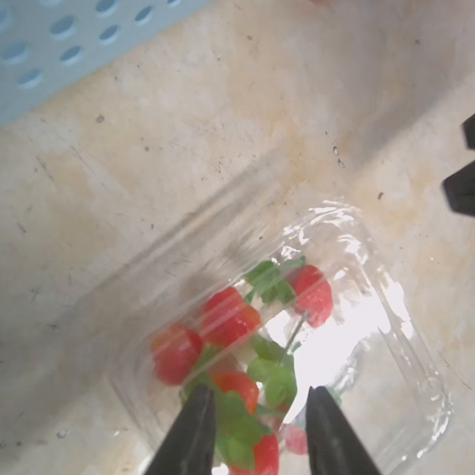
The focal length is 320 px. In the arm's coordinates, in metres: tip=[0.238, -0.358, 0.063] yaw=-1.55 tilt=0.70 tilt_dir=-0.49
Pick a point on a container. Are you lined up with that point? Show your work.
Container: pixel (238, 332)
Going straight down, the gripper lands at: (225, 367)
Error right in the picture ≈ 0.005 m
Error up in the picture ≈ 0.011 m
Picture right, in the arm's axes = (cos(yaw), sin(yaw)) = (cos(-1.55), sin(-1.55)) = (0.021, -1.000)
Picture up, in the arm's axes = (-sin(yaw), cos(yaw)) = (1.000, 0.021)
Move = error right · picture right + error up · picture up = 0.005 · (0.021, -1.000) + 0.011 · (1.000, 0.021) = (0.011, -0.005) m
New position = tip + move = (0.238, -0.358) + (0.011, -0.005) = (0.249, -0.363) m
Distance to move = √(0.011² + (-0.005)²) = 0.012 m
Lined up (within 0.02 m)? 0.012 < 0.02, so yes
